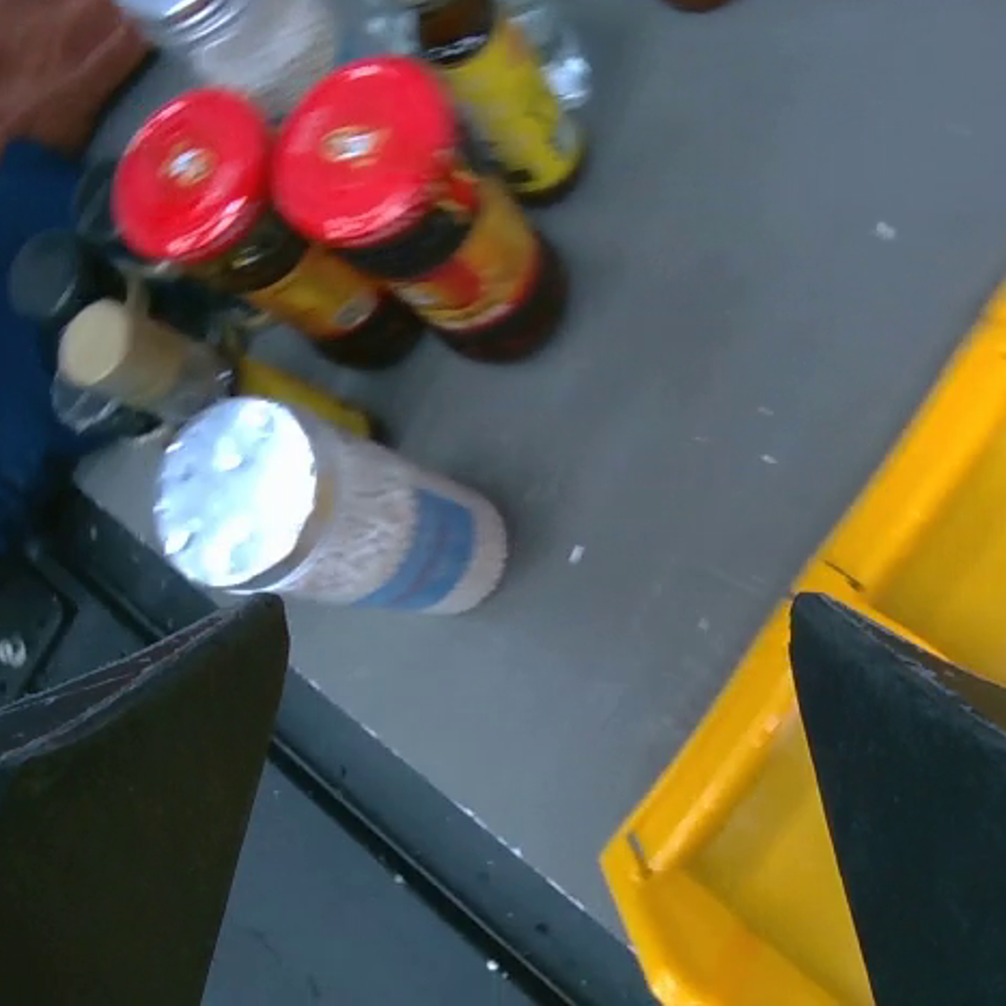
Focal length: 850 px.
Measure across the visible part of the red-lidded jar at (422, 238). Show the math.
True size ≈ 13.5 cm
Edge pixels: (318, 86), (506, 359)
Size in the image = √((506 − 318)² + (359 − 86)²) = 331 px
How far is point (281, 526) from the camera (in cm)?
23.7
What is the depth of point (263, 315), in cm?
43.2
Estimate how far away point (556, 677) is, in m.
0.36
